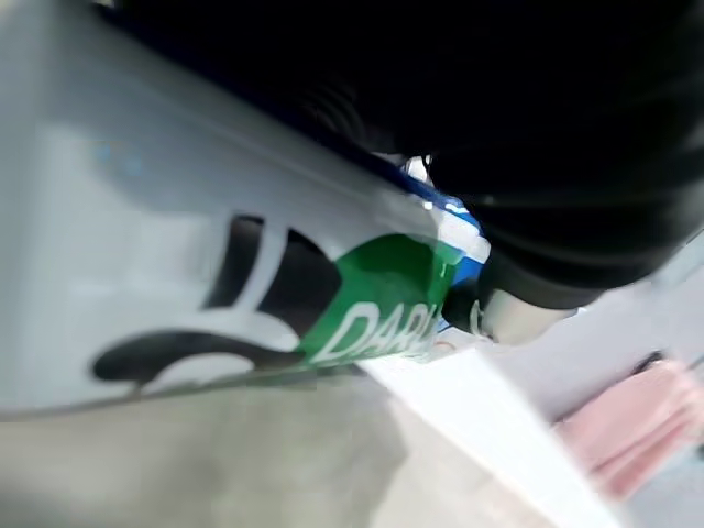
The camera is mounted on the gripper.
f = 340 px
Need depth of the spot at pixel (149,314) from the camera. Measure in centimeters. That's 6.3 cm.
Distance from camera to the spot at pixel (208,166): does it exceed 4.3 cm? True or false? True
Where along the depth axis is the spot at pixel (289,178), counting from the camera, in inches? Approximately 2.9 in.
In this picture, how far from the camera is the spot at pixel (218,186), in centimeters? About 6.7 cm from the camera.
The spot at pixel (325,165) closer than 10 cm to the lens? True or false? True
